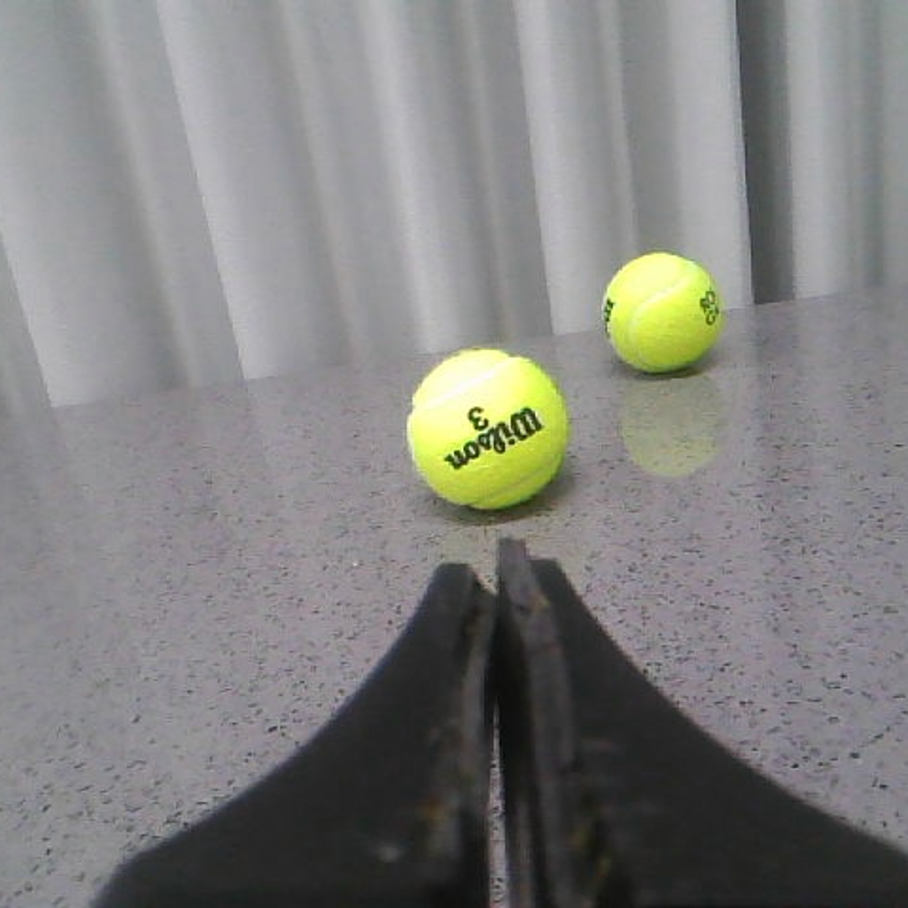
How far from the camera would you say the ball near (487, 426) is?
roughly 36.6 cm
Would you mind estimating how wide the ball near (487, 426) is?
roughly 6.4 cm
